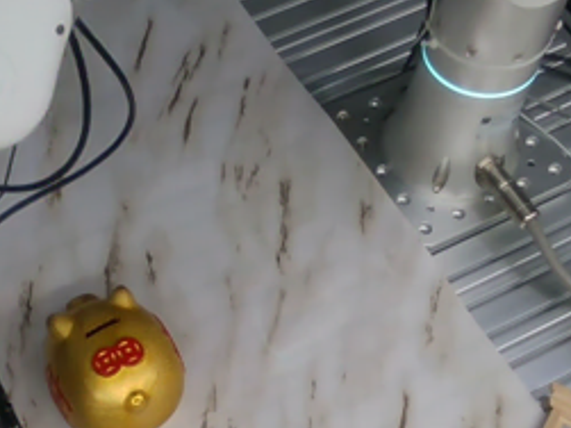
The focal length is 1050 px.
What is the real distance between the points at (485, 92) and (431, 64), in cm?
6.4
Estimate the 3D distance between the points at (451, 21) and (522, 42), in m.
0.070
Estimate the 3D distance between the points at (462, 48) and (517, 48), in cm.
5.2
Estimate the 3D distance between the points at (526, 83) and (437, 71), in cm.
9.2
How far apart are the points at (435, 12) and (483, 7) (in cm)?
7.6
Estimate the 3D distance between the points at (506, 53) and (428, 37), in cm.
9.1
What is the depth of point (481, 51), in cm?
102.5
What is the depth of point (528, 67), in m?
1.055
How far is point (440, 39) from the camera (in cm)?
105.3
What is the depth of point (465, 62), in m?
1.045
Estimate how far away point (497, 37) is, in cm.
100.5
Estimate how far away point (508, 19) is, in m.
0.982
